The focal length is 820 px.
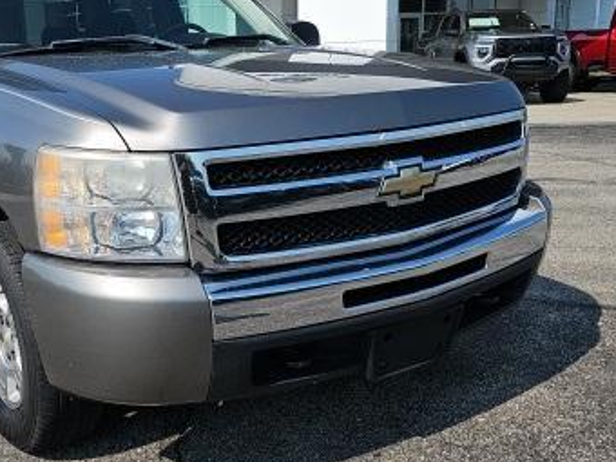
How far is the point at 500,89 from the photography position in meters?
3.14

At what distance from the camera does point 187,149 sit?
7.36 ft

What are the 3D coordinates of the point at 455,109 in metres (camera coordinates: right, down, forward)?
(0.50, -0.41, 2.81)

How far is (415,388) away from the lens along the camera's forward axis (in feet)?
11.1

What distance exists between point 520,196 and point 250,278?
140 cm

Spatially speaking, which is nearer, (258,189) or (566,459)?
(258,189)

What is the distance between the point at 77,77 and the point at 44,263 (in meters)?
0.69

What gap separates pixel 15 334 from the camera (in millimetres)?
2651

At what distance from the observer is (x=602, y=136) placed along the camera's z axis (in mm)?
11915

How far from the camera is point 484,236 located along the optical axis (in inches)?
116

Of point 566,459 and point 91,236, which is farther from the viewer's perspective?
point 566,459

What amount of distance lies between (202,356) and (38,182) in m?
0.70

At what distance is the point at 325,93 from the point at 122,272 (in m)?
0.84

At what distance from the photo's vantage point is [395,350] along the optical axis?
8.66ft

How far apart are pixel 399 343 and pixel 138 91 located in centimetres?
114

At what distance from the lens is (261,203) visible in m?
2.34

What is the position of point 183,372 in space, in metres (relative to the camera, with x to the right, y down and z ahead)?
(-0.36, 0.41, 2.32)

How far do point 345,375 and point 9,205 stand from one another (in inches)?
46.2

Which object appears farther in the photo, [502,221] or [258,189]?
[502,221]

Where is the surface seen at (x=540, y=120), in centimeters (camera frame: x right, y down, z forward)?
(398, -190, 1443)

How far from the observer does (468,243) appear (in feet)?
9.35
